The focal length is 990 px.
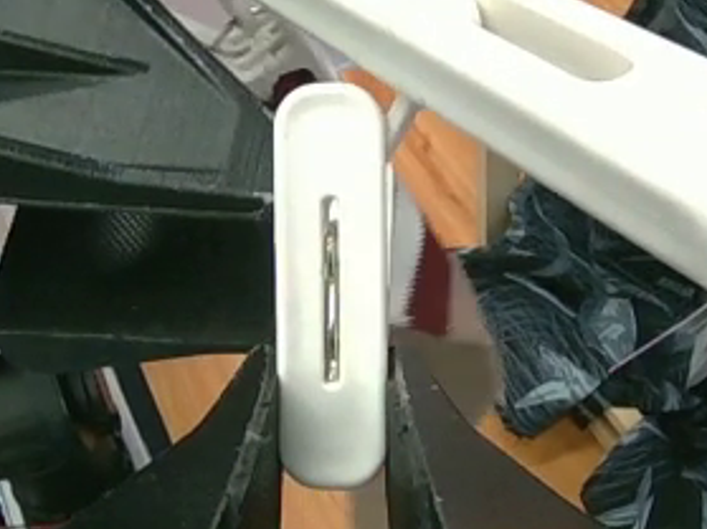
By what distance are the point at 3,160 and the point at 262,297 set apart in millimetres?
58

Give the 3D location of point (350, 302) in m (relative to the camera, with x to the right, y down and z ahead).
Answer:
(0.000, 0.005, 0.125)

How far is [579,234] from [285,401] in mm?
477

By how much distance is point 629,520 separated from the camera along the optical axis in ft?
1.638

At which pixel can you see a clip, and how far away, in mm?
(328, 279), 125 mm

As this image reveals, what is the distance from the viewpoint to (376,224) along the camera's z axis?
0.408ft

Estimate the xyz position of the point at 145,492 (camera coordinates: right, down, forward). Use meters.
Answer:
(-0.019, 0.021, 0.088)

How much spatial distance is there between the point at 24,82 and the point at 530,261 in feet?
1.491

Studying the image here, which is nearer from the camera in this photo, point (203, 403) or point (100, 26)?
point (100, 26)

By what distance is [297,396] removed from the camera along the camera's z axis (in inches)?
4.92

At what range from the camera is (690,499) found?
49.2 centimetres

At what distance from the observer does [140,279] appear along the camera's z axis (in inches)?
7.65

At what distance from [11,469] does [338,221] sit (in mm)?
419

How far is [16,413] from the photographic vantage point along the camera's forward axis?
1.576ft

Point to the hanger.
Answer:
(558, 64)

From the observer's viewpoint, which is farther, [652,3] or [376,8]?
[652,3]

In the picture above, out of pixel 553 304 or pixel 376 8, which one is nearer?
pixel 376 8

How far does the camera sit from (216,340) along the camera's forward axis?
0.627 ft

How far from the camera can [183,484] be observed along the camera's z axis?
0.093 metres
